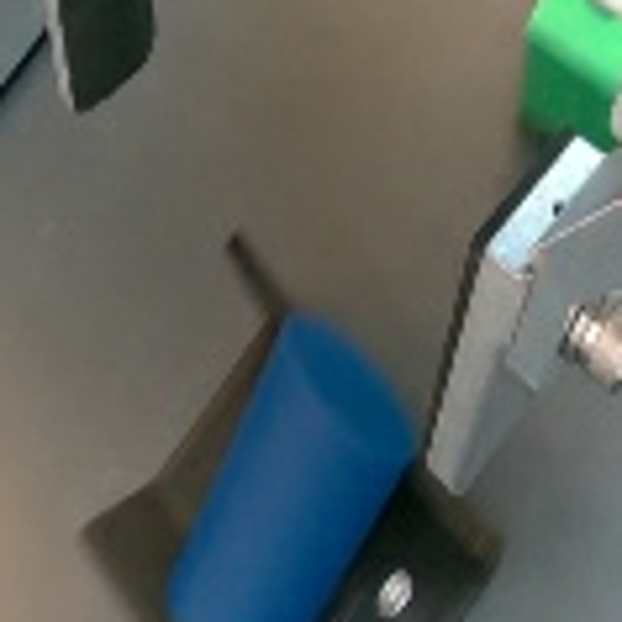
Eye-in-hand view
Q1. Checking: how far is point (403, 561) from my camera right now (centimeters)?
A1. 32.0 centimeters

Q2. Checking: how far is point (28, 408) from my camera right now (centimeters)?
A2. 36.9 centimeters

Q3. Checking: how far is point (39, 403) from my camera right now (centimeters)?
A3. 36.9 centimeters

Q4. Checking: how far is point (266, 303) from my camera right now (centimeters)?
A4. 29.7 centimeters

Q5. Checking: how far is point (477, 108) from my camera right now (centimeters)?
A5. 36.6 centimeters

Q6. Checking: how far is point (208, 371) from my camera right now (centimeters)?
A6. 35.9 centimeters

